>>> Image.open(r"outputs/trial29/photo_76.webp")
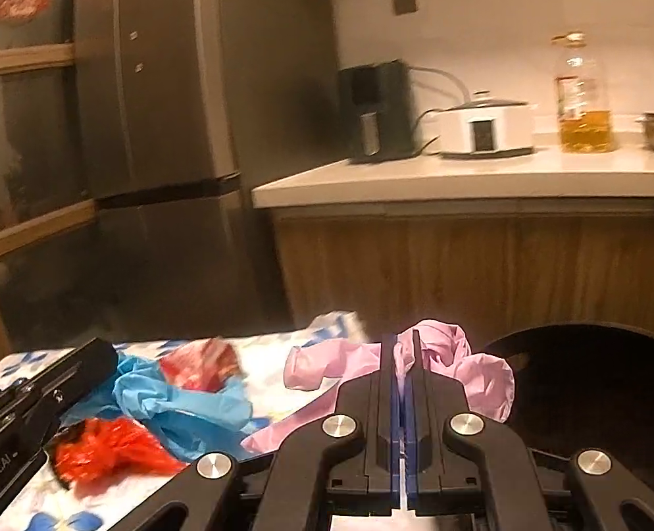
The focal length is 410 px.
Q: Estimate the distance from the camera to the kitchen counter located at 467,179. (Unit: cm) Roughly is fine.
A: 76 cm
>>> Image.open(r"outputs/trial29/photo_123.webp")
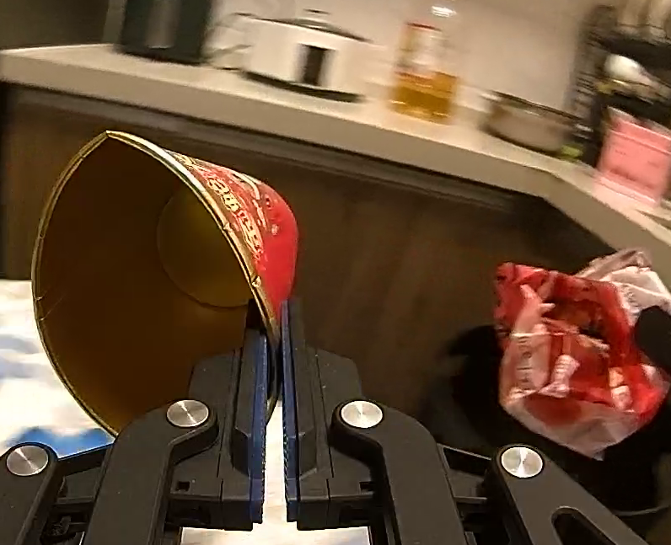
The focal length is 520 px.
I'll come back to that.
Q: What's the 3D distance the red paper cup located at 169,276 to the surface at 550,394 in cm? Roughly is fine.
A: 14 cm
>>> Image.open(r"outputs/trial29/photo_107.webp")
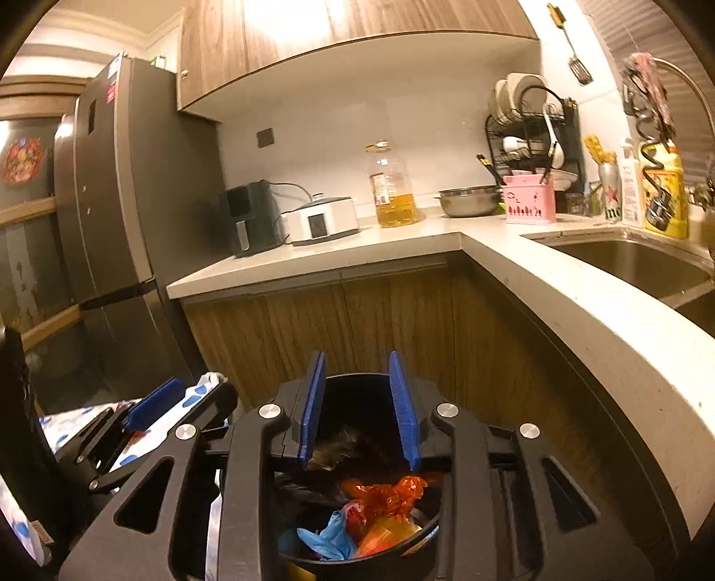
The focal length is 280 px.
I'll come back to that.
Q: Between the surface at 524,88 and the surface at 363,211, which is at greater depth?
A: the surface at 363,211
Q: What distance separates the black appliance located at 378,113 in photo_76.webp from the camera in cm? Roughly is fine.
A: 112 cm
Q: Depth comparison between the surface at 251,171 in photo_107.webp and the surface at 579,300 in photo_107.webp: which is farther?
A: the surface at 251,171 in photo_107.webp
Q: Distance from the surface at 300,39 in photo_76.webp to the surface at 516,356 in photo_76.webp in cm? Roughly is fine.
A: 116 cm
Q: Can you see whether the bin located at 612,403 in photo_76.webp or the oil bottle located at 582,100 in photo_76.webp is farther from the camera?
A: the oil bottle
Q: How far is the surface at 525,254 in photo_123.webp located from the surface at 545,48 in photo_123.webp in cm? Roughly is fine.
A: 76 cm
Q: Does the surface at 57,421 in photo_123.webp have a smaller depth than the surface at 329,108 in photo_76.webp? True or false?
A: true
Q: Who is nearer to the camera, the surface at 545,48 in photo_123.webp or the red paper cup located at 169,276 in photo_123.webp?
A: the red paper cup located at 169,276 in photo_123.webp
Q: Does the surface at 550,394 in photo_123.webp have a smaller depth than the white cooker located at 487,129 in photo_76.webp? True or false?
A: true
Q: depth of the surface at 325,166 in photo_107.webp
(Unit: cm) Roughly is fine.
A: 118 cm
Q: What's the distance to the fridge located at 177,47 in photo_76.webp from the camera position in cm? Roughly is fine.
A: 85 cm
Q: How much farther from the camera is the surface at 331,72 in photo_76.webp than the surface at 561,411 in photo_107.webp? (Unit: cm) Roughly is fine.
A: 108 cm
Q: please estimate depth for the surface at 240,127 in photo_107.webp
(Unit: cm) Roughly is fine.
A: 115 cm
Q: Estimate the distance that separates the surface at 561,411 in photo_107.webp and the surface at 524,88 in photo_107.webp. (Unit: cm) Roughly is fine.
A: 99 cm
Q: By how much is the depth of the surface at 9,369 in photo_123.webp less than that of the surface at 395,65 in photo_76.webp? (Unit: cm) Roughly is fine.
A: 81 cm
